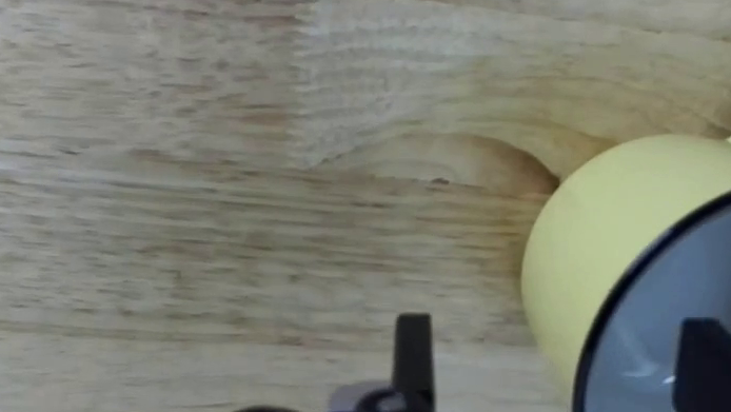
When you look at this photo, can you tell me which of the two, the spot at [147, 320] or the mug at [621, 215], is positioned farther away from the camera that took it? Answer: spot at [147, 320]
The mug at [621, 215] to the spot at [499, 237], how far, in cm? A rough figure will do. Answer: 7
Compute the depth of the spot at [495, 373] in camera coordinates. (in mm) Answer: 250
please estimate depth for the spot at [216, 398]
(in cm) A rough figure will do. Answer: 25
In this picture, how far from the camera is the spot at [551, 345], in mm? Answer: 193
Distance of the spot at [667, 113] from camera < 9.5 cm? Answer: No.
